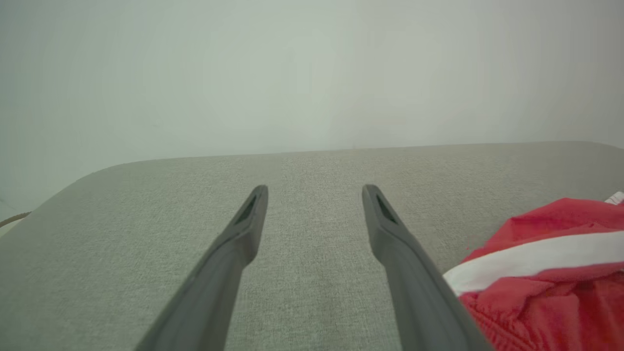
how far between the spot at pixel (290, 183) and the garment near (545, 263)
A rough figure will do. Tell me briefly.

Estimated: 236 mm.

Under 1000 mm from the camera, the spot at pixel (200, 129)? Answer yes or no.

Yes.

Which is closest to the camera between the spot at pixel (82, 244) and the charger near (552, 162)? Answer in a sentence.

I don't see any charger in this image.

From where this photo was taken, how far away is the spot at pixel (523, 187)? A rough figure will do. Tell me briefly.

Roughly 281 mm.

